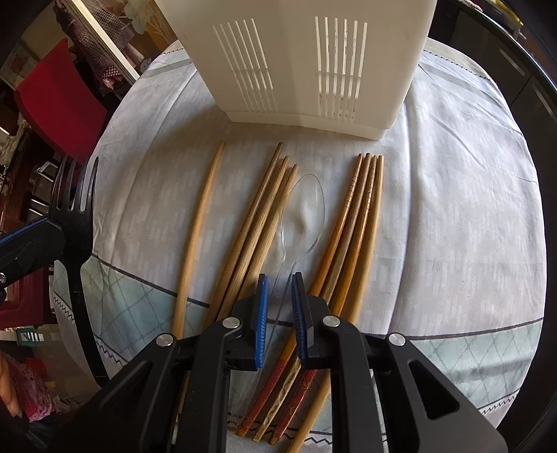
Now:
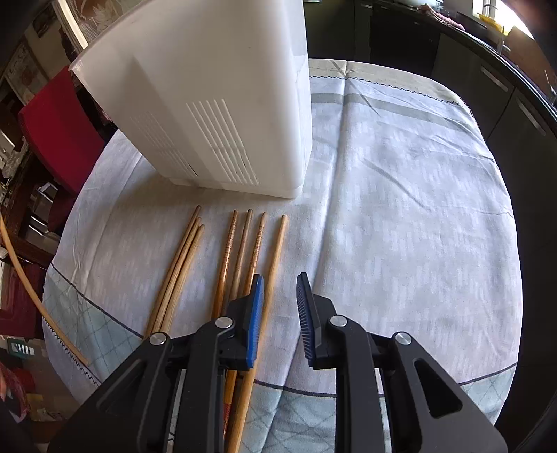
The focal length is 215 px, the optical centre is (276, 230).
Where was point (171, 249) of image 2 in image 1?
[241, 191]
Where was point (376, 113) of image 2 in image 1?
[428, 75]
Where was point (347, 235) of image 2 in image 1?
[431, 179]
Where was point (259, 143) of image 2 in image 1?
[379, 76]
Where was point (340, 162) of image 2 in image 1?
[412, 114]
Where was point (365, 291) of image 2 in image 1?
[450, 232]
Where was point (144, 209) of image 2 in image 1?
[193, 151]
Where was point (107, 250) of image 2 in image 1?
[141, 204]
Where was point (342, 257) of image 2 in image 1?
[430, 198]
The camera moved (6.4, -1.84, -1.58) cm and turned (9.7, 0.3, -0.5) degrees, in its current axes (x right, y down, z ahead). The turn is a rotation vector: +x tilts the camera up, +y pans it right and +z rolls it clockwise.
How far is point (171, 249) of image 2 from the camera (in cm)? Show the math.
Match in image 1: (241, 191)
Lens distortion: too large to triangulate
Depth ≈ 16.7 cm
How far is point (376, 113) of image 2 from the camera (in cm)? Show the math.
Match in image 1: (428, 75)
Lens distortion: too large to triangulate
Depth ≈ 19.4 cm
